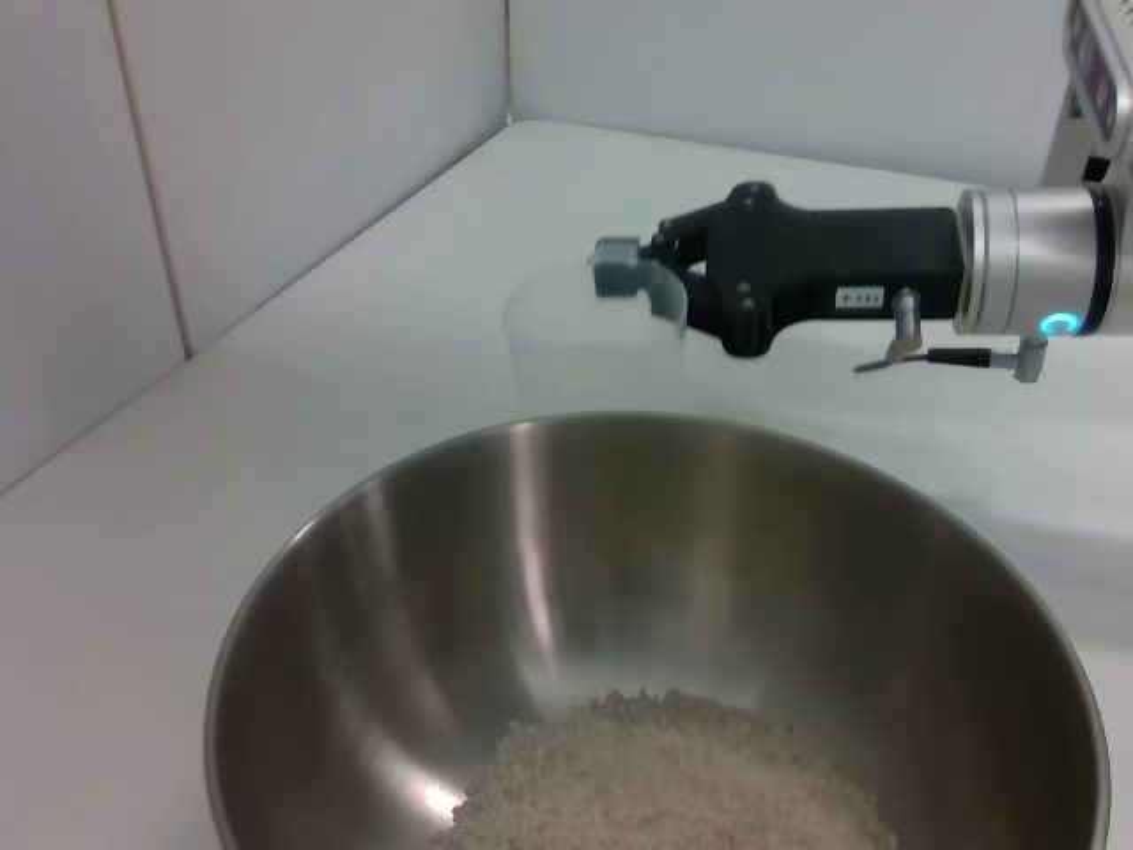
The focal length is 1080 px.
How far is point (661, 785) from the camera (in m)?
0.347
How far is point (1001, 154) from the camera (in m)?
0.722
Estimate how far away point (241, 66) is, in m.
0.541
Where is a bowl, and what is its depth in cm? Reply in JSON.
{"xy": [533, 530], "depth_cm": 37.6}
